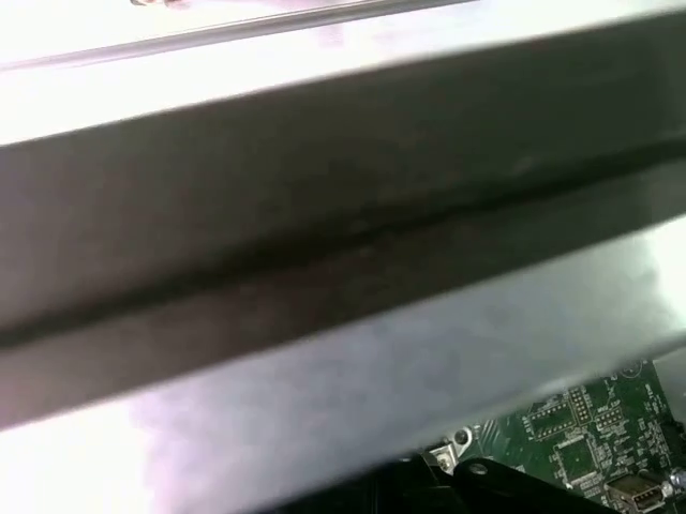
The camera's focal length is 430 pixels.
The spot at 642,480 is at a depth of 17.2 cm.
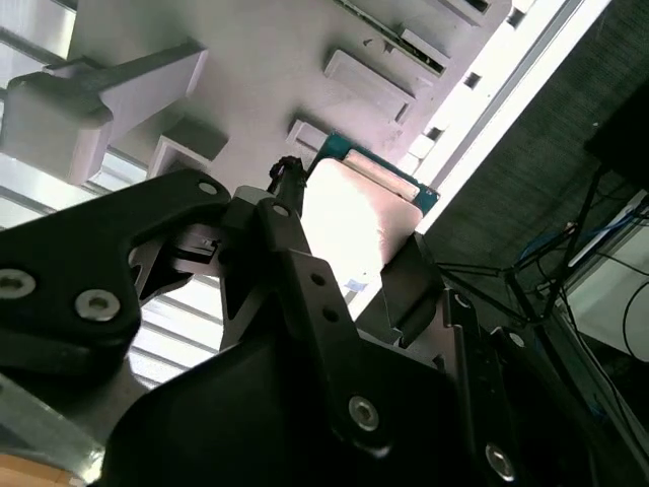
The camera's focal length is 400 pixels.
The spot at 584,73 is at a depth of 100.9 cm.
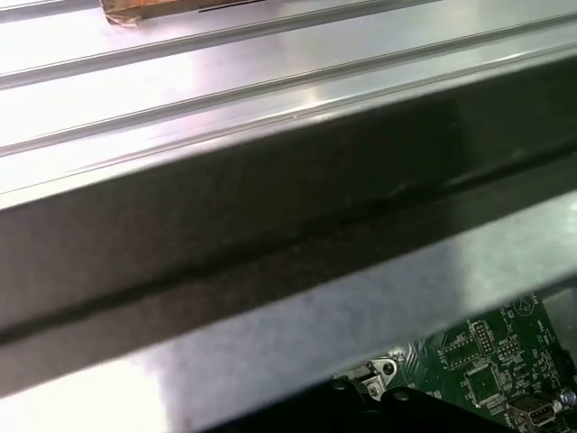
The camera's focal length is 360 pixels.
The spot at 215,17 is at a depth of 21.5 cm.
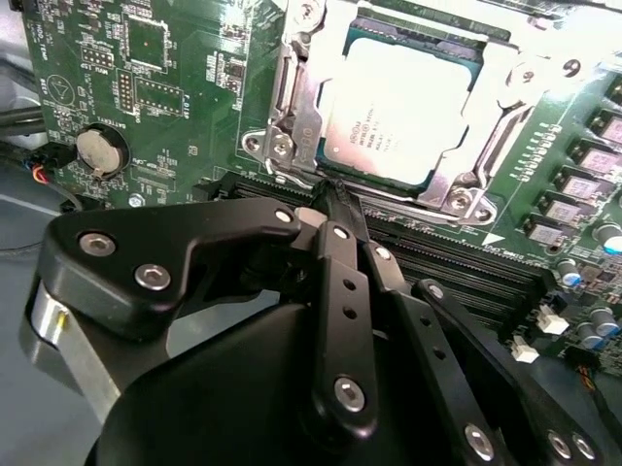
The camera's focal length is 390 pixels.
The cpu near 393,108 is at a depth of 12.7 cm.
